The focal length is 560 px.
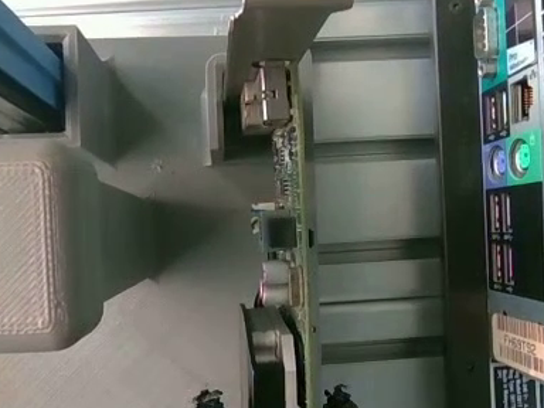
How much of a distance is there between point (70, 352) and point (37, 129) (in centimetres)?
8.6

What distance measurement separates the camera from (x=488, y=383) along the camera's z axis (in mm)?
206

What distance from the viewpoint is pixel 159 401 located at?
0.209m

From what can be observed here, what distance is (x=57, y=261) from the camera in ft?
0.239

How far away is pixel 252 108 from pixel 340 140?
75mm

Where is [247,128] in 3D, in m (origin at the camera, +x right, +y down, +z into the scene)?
(-0.008, -0.023, 0.170)

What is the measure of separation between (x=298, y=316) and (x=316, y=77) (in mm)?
116

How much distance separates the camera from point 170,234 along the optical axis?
0.697ft

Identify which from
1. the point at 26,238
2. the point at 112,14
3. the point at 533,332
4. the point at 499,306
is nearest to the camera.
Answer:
the point at 26,238

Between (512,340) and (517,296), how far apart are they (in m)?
0.016

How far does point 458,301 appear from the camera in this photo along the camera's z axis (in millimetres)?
207

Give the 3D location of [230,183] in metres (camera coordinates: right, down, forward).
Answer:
(-0.016, -0.008, 0.215)

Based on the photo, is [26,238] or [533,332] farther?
[533,332]

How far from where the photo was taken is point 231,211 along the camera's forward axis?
8.45 inches

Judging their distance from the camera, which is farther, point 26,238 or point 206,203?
point 206,203

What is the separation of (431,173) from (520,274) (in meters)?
0.057

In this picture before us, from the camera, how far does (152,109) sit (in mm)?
214

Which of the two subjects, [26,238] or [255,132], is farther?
[255,132]

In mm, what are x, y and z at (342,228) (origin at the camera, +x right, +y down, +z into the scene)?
(28, 10, 222)

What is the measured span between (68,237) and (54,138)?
0.108 metres

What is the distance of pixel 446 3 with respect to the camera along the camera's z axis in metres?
0.210

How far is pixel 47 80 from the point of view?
16.4 centimetres

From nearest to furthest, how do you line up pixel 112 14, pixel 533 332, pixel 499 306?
pixel 533 332 < pixel 499 306 < pixel 112 14
